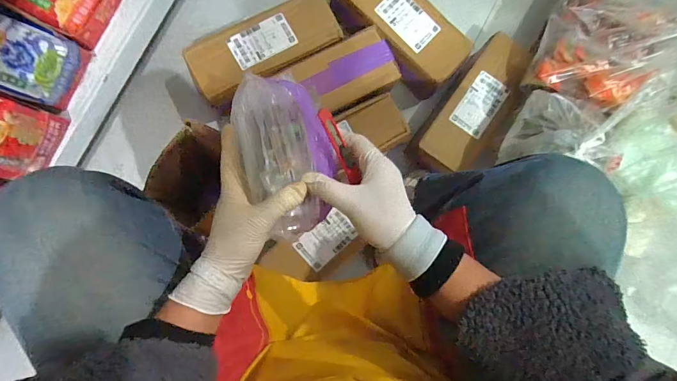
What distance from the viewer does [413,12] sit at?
75.5 cm

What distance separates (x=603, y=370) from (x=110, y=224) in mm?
446

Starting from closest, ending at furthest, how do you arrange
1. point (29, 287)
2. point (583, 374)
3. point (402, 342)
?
point (583, 374) < point (29, 287) < point (402, 342)

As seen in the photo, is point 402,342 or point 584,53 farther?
point 584,53

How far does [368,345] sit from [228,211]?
250 mm

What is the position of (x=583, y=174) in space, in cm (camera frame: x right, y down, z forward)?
(25.0, -1.7, 36.9)

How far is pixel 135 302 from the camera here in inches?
14.07

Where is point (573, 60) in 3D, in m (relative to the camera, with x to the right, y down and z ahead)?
(0.419, -0.233, 0.645)

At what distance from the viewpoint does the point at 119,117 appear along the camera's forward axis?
79.8cm

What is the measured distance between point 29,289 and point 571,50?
81.3 cm

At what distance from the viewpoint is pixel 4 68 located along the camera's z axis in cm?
56.2

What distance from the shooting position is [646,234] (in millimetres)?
588

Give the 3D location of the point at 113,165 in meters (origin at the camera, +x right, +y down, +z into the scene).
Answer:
(-0.493, -0.055, 0.792)

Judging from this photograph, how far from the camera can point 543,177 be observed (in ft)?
1.247

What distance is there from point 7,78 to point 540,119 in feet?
2.835

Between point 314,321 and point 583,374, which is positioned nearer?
point 583,374

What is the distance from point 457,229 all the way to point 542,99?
14.00 inches

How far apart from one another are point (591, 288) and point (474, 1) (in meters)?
0.820

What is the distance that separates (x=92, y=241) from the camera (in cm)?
34.1

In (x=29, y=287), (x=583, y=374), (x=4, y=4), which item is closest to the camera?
(x=583, y=374)

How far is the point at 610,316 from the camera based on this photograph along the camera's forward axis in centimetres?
29.9

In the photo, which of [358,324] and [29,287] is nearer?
[29,287]

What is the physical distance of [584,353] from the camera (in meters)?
0.282
